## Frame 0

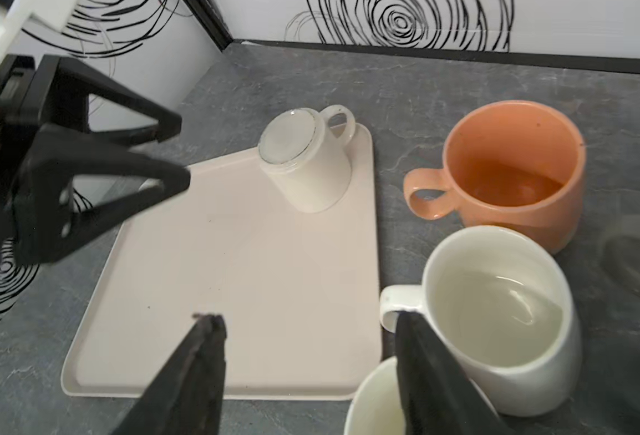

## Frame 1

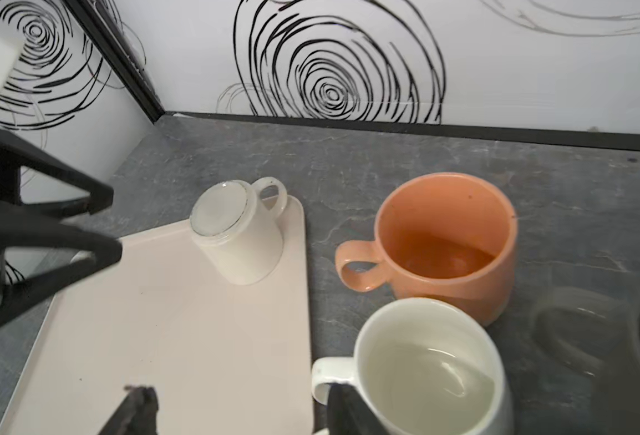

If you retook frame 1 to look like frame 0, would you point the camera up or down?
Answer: down
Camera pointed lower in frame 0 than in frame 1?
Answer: yes
